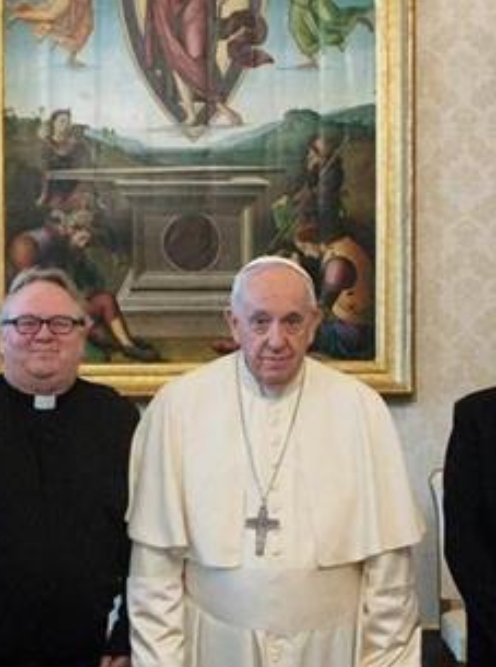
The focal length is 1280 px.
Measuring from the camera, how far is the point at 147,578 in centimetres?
294

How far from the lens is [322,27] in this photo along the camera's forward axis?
6448 mm

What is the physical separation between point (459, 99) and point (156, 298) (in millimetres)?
1807

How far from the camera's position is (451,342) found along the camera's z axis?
647 centimetres

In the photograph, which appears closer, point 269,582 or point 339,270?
point 269,582

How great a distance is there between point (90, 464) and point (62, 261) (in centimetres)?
328

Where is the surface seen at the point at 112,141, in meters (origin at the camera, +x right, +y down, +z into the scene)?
(-0.66, -0.94, 6.33)

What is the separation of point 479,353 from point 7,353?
12.5ft

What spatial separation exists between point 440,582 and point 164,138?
2.51 meters

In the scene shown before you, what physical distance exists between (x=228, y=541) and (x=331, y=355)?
3516 mm

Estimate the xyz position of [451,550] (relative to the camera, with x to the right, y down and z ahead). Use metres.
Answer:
(0.49, 0.53, 3.12)

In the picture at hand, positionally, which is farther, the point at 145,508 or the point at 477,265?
the point at 477,265

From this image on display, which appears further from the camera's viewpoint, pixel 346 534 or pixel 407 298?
pixel 407 298

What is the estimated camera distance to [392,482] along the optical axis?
297 cm

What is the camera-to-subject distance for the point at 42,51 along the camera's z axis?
6.31 metres

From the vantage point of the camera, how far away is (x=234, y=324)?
297 centimetres

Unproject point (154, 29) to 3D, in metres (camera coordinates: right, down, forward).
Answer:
(-0.46, -1.48, 6.38)

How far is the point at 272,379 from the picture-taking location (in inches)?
116

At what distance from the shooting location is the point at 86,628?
9.86 ft

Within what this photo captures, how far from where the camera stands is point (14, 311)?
3043mm

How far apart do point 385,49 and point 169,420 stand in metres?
3.88
